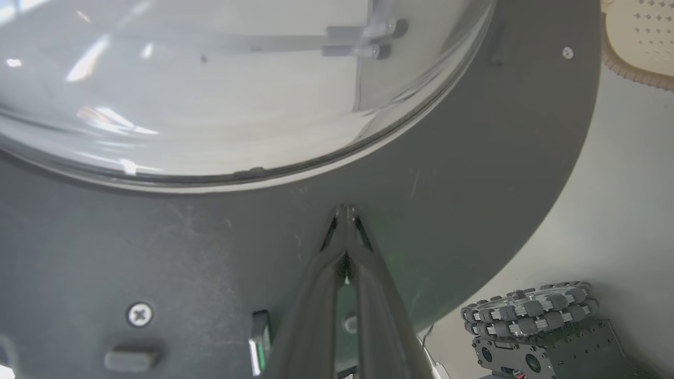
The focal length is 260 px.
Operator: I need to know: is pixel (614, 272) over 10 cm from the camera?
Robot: yes
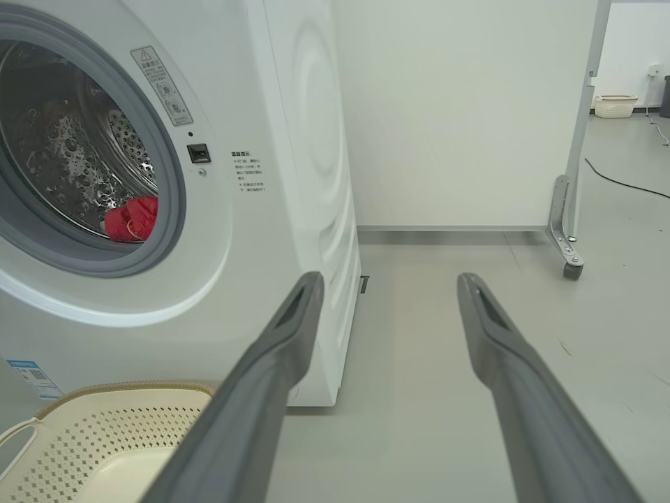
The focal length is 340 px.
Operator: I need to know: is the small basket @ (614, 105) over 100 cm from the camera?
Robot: yes
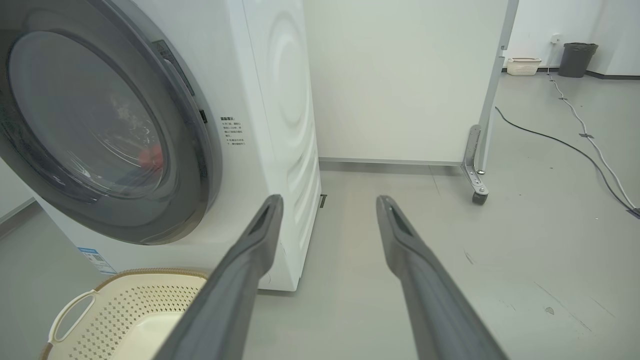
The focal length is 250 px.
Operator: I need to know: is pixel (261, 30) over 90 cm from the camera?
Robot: no
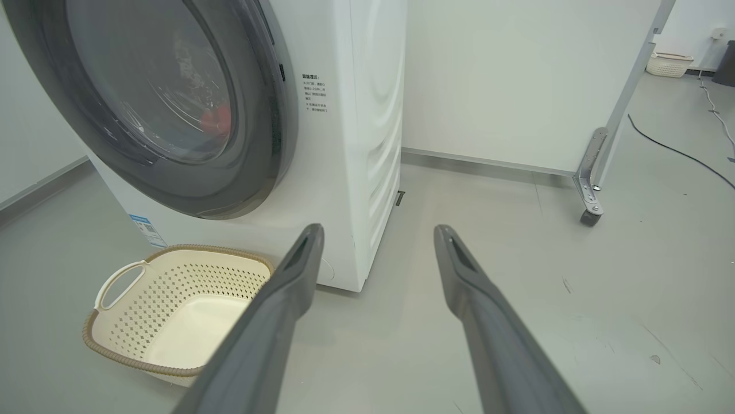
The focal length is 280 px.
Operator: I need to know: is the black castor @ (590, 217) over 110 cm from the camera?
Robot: no
